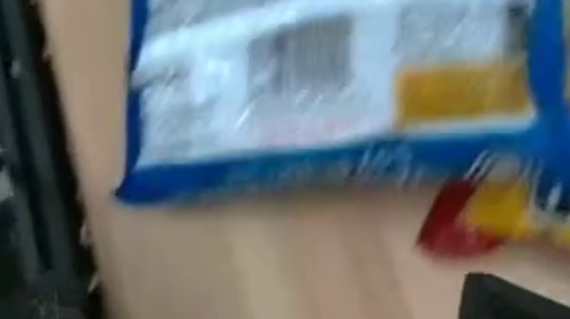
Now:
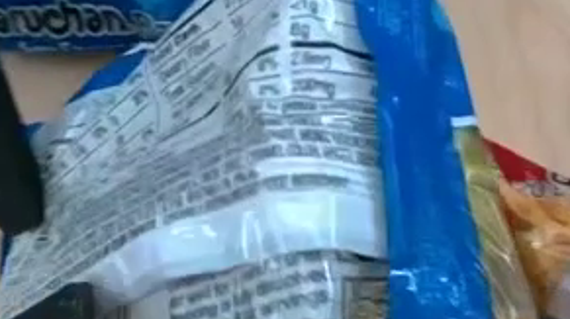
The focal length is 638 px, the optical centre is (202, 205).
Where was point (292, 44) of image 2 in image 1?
out of view
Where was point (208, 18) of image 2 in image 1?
out of view
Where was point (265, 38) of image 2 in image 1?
out of view
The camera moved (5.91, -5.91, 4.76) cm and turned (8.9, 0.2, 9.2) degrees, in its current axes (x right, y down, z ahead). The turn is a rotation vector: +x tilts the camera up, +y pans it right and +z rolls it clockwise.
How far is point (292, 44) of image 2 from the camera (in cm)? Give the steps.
Same point in image 1: out of view, so can't triangulate
Depth ~ 8.7 cm
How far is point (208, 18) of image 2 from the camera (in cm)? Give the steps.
Same point in image 1: out of view, so can't triangulate
Depth ~ 11.2 cm
